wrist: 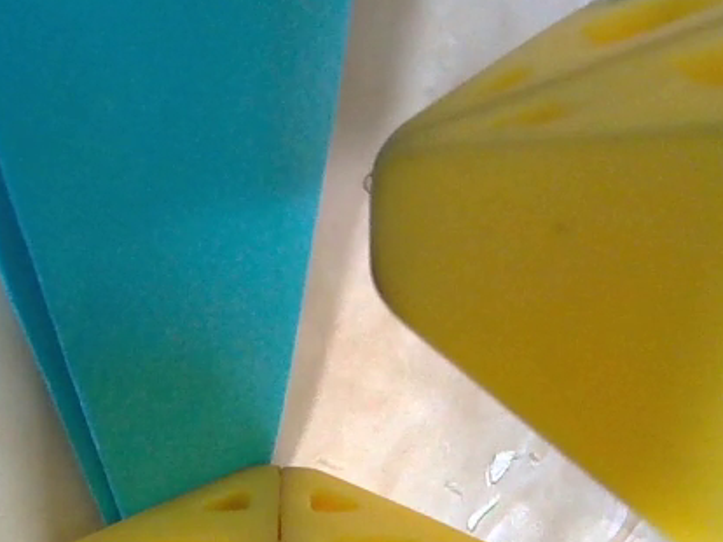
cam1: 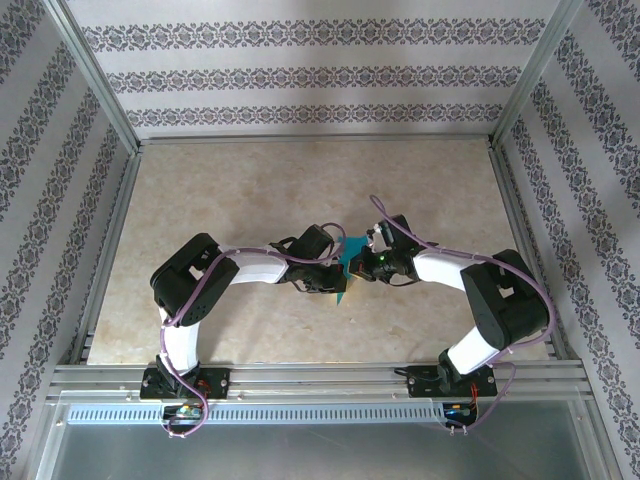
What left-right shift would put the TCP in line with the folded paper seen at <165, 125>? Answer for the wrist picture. My estimate is 0.4 inches left.
